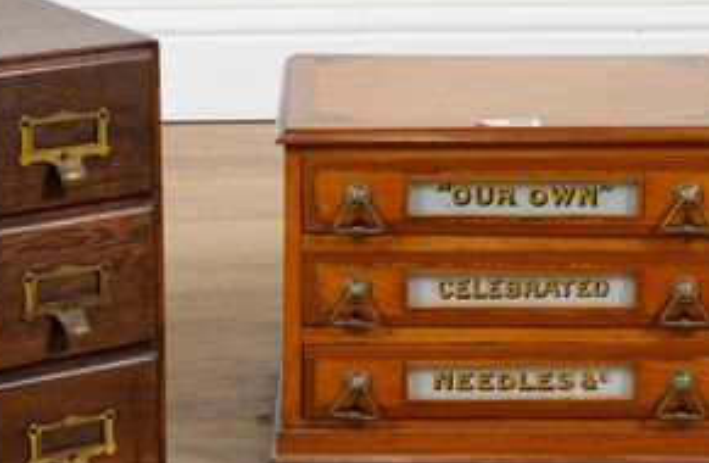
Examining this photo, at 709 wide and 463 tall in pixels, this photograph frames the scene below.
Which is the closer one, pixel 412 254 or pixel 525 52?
pixel 412 254

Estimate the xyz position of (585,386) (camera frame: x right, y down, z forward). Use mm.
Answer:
(266, 178, 2971)

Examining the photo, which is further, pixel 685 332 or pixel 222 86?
pixel 222 86

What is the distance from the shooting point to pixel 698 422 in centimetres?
298

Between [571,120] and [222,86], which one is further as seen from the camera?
[222,86]

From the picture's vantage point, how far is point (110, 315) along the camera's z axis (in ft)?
9.30

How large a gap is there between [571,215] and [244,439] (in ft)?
1.70

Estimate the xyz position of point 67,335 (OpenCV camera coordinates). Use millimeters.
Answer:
(-314, 113, 2799)

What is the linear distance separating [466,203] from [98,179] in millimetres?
427

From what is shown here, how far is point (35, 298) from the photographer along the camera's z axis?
2.77 meters

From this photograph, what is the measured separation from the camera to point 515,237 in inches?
115

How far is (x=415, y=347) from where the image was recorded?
2949mm

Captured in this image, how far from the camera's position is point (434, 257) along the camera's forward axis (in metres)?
2.92

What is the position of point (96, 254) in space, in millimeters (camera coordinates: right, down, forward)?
(-283, 25, 2802)

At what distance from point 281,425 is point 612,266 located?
1.39ft

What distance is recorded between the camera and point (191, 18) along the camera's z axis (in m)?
4.87

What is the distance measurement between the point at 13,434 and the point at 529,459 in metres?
0.61

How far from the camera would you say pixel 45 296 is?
9.11ft

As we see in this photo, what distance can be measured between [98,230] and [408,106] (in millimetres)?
420

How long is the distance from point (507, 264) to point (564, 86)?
28 centimetres

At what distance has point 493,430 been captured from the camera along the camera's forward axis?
2.98 meters
